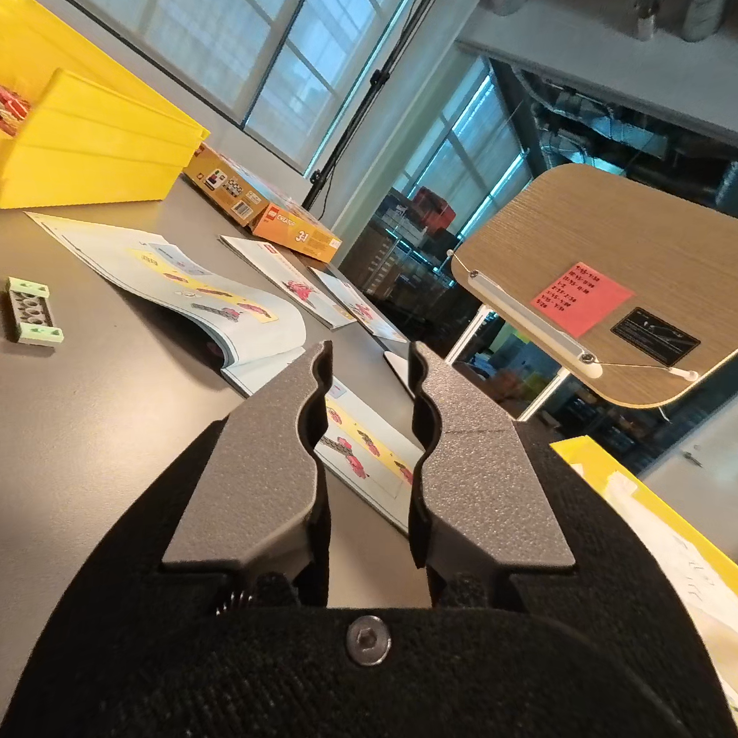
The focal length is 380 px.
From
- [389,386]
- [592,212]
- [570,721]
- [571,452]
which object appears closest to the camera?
[570,721]

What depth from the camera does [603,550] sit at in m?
0.064

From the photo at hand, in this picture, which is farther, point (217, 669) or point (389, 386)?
point (389, 386)

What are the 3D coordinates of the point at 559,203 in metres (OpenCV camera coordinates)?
(0.265, -0.228, 0.525)

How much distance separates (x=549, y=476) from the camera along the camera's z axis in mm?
78

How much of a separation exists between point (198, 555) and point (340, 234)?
13.334ft

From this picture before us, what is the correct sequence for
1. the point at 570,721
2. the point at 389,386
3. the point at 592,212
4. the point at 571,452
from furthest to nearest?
the point at 592,212 → the point at 389,386 → the point at 571,452 → the point at 570,721

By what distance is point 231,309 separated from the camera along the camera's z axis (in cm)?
29.7

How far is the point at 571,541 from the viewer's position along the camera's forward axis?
65mm

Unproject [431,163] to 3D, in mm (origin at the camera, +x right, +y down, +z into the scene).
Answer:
(752, -2424, 4516)

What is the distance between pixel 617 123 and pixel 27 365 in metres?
4.422

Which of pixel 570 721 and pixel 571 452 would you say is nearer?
pixel 570 721

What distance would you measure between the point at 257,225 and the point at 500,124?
5.360 meters

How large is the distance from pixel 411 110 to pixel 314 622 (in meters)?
4.227

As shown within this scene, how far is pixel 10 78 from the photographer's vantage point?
16.75 inches

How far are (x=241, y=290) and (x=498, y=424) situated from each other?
31.5 centimetres

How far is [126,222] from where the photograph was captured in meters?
0.370

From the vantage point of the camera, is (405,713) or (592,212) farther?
(592,212)

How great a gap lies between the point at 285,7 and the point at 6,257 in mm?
3574

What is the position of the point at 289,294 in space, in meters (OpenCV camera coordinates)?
(-0.104, -0.098, 0.501)

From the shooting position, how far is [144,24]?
2.380m

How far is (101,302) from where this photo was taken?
0.248m

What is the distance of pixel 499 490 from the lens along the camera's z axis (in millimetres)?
75
